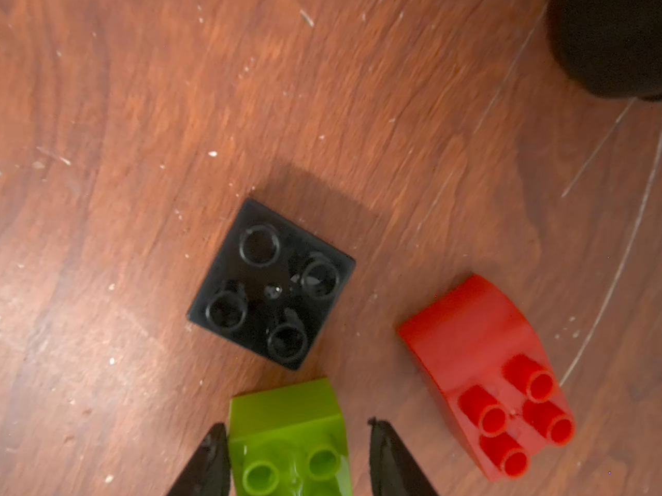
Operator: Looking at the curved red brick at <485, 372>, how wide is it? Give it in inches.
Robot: Probably around 1.3 in.
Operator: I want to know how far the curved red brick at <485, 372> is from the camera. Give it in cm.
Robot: I'd say 10.2 cm.
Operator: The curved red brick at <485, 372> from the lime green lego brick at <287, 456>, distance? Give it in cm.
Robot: They're about 6.1 cm apart.
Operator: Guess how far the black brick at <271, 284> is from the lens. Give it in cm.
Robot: It's roughly 8.6 cm from the lens.
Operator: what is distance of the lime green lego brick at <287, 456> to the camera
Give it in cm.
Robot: Looks like 9.0 cm.
